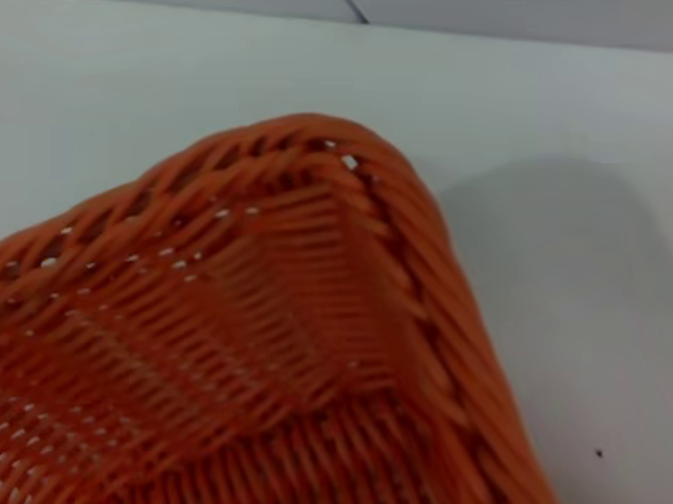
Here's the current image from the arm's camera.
- Would the orange basket at (257, 360) be more than 20 centimeters from the camera in this shot? (Y/N)
= Y
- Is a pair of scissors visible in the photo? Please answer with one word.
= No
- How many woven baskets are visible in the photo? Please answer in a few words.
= One woven basket.
- How far from the camera would you say the spot at pixel (490, 31) is? I need it in centimeters. Leave out the unit.
= 33.0
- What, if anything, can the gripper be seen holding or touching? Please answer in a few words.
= Nothing; no gripper is visible.
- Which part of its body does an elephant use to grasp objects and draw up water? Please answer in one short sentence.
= An elephant uses its trunk.
- How far off is the spot at pixel (531, 308) from the orange basket at (257, 360)? I need it in centimeters. Leave out the unit.
= 8.0
